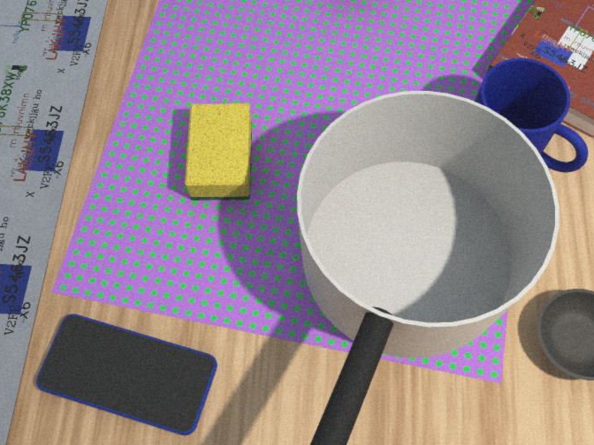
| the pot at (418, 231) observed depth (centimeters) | 63.1 |
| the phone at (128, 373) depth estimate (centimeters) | 58.0 |
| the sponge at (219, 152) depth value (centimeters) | 63.4 |
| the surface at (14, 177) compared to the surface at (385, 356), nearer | surface at (385, 356) |
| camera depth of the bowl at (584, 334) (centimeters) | 59.0 |
